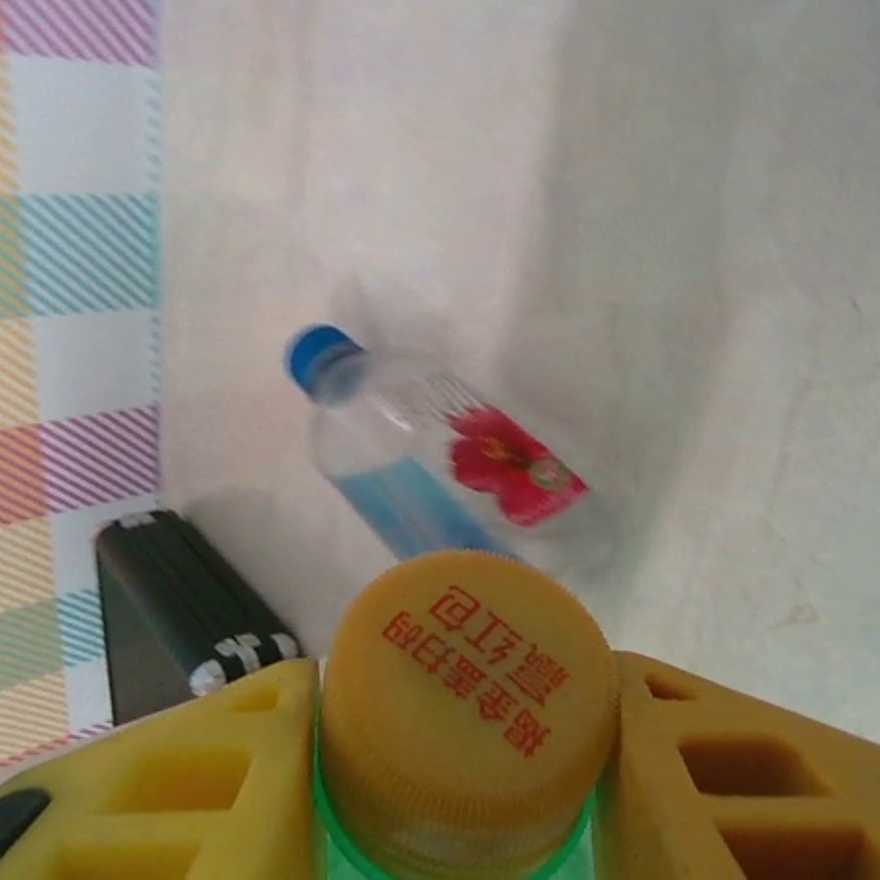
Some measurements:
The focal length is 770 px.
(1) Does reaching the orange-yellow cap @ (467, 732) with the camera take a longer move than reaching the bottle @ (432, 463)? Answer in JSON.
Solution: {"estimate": "no"}
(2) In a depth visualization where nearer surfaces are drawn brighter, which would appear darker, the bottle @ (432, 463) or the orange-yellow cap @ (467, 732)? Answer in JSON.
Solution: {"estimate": "the bottle"}
